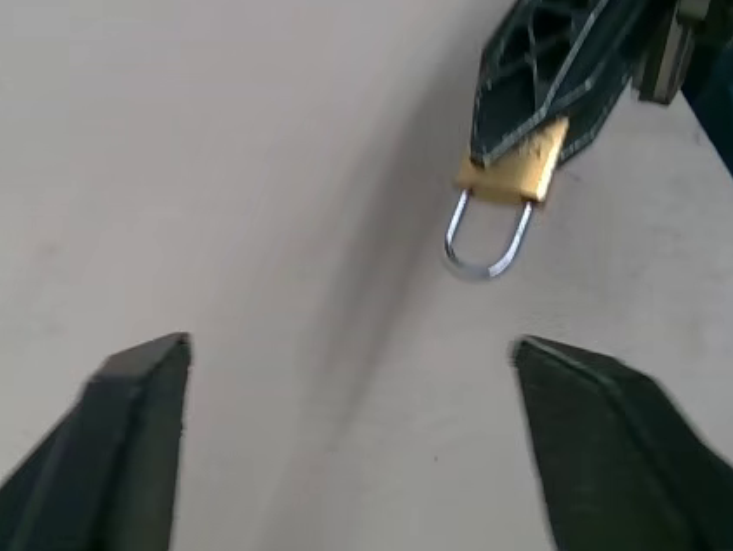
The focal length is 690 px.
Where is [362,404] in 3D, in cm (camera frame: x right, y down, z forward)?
(-0.2, 4.3, 22.9)

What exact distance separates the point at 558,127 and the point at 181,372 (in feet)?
0.305

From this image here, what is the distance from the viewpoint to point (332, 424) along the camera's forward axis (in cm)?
22.3

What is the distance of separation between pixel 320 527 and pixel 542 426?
127 millimetres

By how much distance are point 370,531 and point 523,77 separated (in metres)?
0.134

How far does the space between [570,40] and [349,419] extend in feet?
0.433

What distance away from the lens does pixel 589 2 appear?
0.148 meters

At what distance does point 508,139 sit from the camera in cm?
14.0

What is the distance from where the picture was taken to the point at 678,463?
7.0cm

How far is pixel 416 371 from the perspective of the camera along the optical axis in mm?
238

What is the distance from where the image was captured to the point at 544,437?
9.6 centimetres

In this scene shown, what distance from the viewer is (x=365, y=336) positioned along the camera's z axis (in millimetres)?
244

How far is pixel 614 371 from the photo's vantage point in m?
0.084

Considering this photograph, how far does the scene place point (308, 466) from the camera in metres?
0.214

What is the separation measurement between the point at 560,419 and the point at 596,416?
0.010 m

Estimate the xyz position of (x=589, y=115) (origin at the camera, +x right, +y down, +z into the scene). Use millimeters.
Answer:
(46, -33, 150)

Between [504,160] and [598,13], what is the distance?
3.5 cm

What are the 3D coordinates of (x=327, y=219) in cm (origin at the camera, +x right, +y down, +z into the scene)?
(-1.6, -2.2, 27.1)
